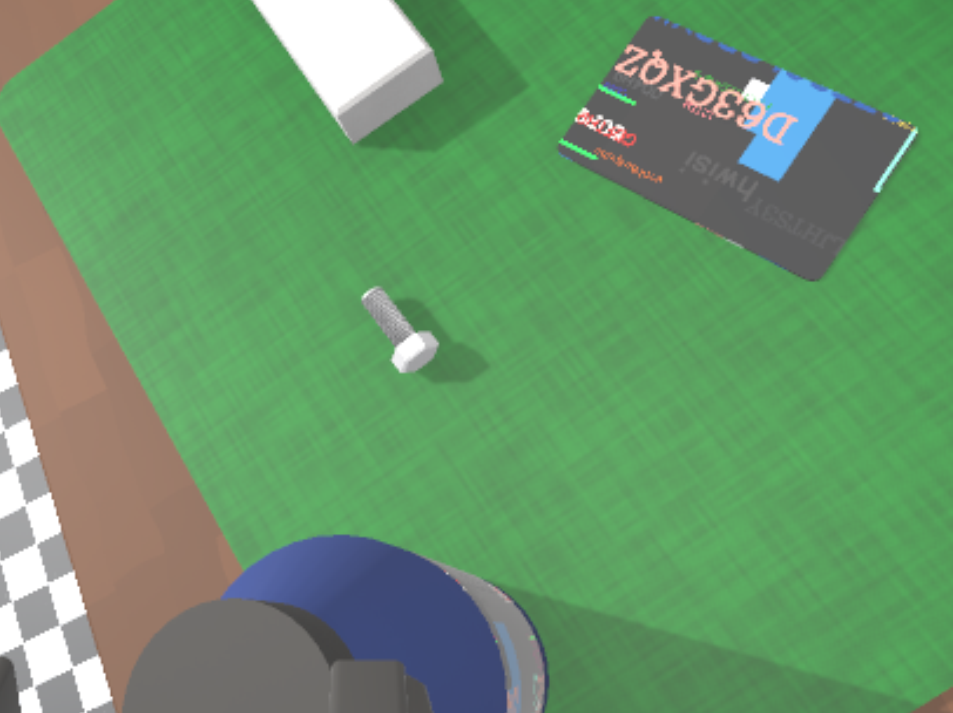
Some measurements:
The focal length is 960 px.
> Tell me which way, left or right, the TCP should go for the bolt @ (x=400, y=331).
I'd say right.
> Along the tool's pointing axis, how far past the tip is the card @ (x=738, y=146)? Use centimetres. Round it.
The card @ (x=738, y=146): 22 centimetres.
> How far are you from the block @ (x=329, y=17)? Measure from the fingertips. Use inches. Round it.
The fingertips are 10 inches from the block @ (x=329, y=17).
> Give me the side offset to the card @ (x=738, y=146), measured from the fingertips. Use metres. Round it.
0.13 metres to the right, approximately.
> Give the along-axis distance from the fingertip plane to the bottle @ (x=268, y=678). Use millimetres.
26 millimetres along the approach axis.
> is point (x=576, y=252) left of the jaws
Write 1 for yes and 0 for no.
0
